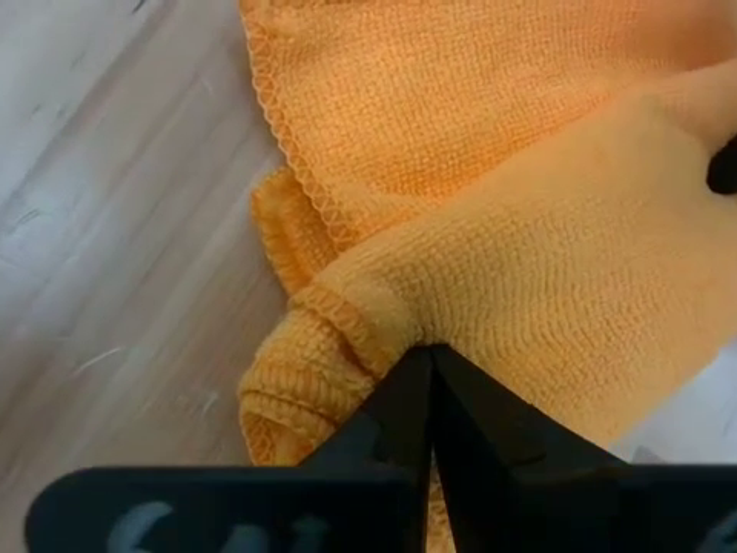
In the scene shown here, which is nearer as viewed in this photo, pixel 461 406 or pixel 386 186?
pixel 461 406

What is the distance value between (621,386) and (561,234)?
4.1 centimetres

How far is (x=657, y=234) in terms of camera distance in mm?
124

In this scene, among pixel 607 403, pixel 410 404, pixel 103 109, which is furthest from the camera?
pixel 607 403

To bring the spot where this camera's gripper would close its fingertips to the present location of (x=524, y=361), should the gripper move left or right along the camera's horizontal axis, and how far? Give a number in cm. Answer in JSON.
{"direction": "right", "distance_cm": 2.2}

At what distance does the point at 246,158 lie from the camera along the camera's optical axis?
0.10 meters

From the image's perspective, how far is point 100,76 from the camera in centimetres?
9.6

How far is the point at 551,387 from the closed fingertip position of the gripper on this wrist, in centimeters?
3.0

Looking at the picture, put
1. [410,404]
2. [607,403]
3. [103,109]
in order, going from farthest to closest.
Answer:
[607,403]
[103,109]
[410,404]

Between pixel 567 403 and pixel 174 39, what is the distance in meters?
0.12

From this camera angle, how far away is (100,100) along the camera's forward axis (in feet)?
0.32

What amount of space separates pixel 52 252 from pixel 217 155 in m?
0.04

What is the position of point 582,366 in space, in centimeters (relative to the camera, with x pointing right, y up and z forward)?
(5.0, -2.1, 11.4)

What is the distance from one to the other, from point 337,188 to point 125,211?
42 millimetres

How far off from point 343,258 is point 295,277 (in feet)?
0.04

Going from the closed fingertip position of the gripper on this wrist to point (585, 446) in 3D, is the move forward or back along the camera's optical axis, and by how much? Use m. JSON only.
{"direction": "back", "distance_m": 0.048}

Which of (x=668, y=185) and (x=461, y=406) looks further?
(x=668, y=185)

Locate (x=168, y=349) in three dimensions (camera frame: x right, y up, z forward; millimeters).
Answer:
(-40, -15, 100)

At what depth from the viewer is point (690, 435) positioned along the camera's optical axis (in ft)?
0.49

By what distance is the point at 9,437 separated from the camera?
9.2 cm

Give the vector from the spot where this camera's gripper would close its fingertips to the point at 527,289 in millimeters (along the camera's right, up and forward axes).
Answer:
(23, 17, 0)

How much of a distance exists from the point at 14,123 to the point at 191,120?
0.03 meters

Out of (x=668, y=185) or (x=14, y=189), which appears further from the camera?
(x=668, y=185)

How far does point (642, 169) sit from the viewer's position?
0.404 feet

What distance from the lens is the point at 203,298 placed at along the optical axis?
10.3cm

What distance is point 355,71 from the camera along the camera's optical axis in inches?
4.33

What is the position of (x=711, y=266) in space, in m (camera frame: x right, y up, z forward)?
(0.092, 0.003, 0.129)
